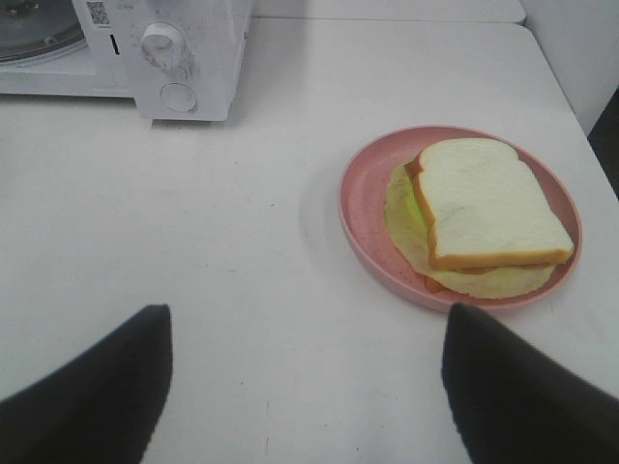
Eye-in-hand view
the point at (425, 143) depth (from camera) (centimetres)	49.3
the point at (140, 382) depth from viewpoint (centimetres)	9.8
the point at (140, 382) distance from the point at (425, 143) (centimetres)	43.6
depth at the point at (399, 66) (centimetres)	61.2
